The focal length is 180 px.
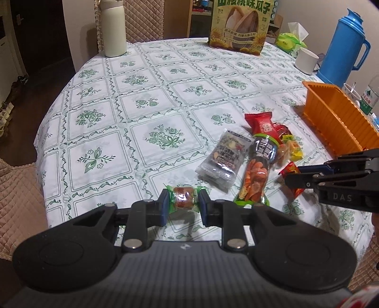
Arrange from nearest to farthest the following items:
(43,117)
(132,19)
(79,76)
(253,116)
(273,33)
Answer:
(253,116) → (79,76) → (132,19) → (273,33) → (43,117)

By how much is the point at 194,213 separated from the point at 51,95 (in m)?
2.035

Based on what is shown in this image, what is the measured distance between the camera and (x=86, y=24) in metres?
0.849

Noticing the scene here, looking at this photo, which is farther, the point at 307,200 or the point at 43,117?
the point at 43,117

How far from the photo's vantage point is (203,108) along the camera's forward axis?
0.965ft

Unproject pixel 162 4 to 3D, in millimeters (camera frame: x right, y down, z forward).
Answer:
(-139, -913, 826)

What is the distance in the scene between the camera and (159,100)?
0.981ft

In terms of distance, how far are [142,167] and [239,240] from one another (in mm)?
172

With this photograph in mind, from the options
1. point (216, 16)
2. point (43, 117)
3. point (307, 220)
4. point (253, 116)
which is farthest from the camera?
point (43, 117)

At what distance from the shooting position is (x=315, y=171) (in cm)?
17.7

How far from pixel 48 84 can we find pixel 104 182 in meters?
2.246

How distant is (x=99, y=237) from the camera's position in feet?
0.194

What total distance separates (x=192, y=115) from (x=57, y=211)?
24.3 centimetres

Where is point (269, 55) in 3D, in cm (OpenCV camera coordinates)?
(32.4, -36.2, 55.1)

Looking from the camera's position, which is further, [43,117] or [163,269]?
[43,117]

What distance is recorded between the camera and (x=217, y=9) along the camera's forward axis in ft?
1.287

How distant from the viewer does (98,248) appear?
52 millimetres

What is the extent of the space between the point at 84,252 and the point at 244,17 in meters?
0.607

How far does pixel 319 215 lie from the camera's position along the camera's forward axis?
7.26 inches

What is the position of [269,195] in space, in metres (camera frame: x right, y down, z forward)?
(0.110, 0.058, 0.203)

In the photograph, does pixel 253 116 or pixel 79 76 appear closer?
pixel 253 116

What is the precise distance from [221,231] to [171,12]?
4.271ft

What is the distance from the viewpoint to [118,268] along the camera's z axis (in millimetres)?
45
